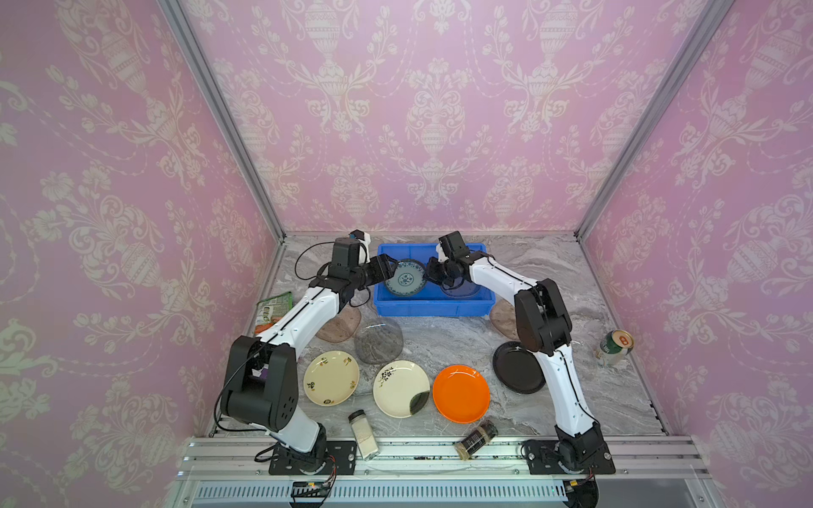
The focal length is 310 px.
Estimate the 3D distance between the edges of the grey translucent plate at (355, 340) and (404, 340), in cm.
14.8
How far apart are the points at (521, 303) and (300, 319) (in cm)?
41.1
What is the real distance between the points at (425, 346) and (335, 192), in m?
0.62
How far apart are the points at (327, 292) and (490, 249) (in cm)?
74.0
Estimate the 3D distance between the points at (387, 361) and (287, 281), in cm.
46.6
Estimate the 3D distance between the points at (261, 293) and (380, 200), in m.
0.54
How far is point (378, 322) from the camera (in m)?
0.99
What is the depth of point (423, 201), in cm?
115.1
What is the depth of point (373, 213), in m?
1.20
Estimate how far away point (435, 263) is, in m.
0.96
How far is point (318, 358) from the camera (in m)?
0.91
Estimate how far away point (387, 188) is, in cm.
110.8
